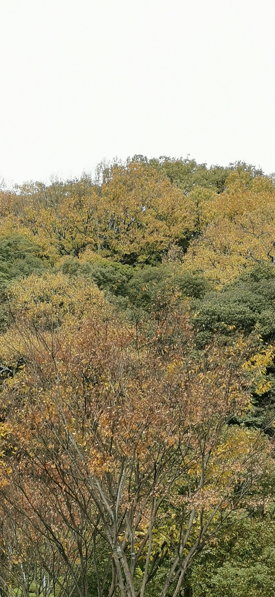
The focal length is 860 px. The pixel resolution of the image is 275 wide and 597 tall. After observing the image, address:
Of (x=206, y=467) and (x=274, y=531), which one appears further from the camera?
(x=274, y=531)

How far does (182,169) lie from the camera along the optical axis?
248 feet

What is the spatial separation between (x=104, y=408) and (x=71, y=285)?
1289 inches

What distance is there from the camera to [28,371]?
16.1m

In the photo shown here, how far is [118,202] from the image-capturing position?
209 ft

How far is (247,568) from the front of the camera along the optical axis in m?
19.5

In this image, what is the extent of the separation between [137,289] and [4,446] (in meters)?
32.3

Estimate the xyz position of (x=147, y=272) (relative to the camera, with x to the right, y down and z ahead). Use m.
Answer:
(0.61, -1.53, 52.51)

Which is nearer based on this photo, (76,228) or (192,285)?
(192,285)

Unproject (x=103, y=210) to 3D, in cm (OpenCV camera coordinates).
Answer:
(-247, -624, 6222)

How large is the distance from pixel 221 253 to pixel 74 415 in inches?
1582

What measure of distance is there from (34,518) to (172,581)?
8.33 m

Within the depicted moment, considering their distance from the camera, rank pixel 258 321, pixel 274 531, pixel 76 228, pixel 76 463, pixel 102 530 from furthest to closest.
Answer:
pixel 76 228, pixel 258 321, pixel 274 531, pixel 102 530, pixel 76 463

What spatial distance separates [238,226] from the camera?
181ft

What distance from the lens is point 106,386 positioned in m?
14.4

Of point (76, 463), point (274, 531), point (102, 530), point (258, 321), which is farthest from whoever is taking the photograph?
point (258, 321)

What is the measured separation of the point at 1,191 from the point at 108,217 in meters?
11.6

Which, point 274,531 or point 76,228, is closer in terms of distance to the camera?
point 274,531

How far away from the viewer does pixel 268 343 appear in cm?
4000

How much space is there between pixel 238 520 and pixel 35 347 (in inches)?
265

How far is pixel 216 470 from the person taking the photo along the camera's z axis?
15596 millimetres

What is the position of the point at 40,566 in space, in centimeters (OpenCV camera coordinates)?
(-280, 769, 2421)

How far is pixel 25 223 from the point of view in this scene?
63848mm
